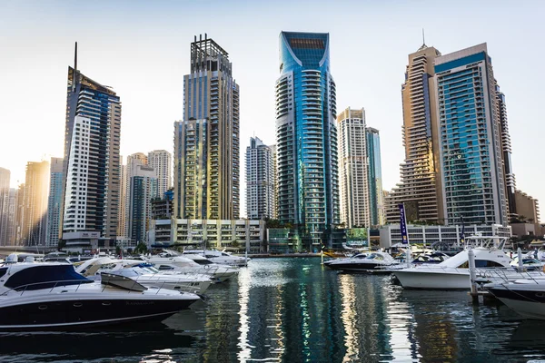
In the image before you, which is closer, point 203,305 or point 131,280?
point 131,280

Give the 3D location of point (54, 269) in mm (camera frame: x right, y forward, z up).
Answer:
(-10085, 18297, -4106)

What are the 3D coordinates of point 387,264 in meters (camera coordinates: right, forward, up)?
(15.11, 51.91, -10.93)

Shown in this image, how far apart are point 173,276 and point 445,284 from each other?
20890mm

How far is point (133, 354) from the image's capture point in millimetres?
13969

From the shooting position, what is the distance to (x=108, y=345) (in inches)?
593

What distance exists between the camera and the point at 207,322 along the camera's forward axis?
776 inches

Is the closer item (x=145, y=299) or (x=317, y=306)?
(x=145, y=299)

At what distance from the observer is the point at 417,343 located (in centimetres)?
1496

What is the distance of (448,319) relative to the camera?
19.5 meters

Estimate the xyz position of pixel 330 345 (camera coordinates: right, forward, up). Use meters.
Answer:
(2.17, 14.84, -6.17)

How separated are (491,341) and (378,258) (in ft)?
129

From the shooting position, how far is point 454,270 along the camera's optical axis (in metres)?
30.7

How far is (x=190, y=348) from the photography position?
585 inches

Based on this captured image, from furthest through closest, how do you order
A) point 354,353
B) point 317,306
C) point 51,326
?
1. point 317,306
2. point 51,326
3. point 354,353

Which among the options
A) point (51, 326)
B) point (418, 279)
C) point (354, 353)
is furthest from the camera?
point (418, 279)

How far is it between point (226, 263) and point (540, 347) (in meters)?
53.7

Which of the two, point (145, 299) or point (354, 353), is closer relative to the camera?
point (354, 353)

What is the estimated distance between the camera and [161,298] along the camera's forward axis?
58.5ft

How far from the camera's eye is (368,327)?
59.5 feet

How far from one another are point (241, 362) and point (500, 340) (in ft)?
33.3

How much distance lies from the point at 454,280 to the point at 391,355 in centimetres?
2033

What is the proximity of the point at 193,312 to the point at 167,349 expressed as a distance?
8117 millimetres
